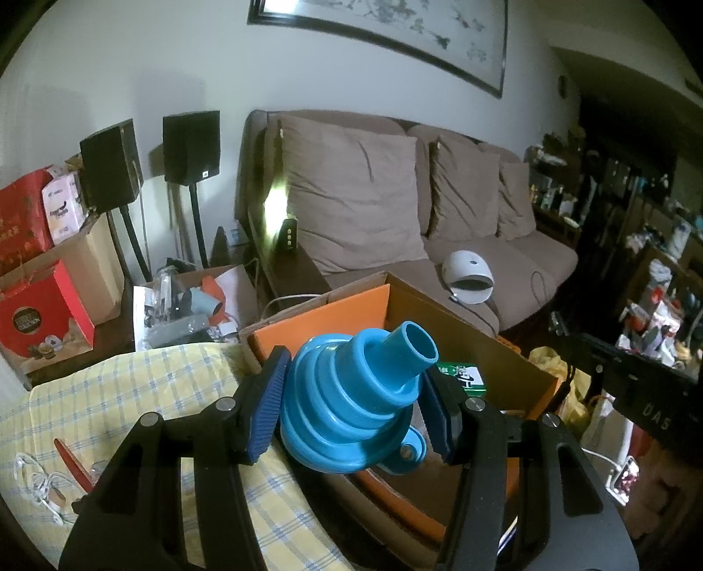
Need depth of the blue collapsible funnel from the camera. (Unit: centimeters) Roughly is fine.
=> Looks like 8 centimetres.
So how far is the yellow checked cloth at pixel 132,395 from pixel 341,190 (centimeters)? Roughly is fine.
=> Estimated: 76 centimetres.
